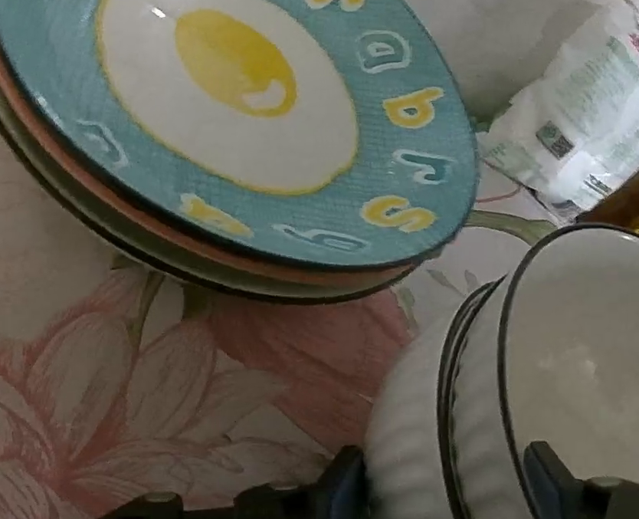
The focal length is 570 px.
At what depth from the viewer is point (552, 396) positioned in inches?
6.96

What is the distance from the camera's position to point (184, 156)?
170mm

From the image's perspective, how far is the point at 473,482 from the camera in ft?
0.340

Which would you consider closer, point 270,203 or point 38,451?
point 38,451

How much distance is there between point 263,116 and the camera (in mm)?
201

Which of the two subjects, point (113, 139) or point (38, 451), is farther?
point (113, 139)

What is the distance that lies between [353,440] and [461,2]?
264mm

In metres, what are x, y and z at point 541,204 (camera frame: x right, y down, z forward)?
(0.145, -0.039, 0.363)

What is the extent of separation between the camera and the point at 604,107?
1.003ft

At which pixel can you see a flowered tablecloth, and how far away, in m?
(14, 391), 0.132 m

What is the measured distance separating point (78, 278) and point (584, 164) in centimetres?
29.8

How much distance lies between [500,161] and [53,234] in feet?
0.893

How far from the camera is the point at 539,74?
343 millimetres

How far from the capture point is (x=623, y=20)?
0.273 metres

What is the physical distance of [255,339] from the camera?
18.6 cm

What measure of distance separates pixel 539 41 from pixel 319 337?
0.247 metres

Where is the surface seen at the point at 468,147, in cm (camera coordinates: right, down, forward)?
(6.0, -4.7, 23.1)

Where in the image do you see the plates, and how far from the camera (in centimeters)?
(221,100), 19.2 centimeters

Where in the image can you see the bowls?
(511, 437)

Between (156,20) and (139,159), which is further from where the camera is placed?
(156,20)
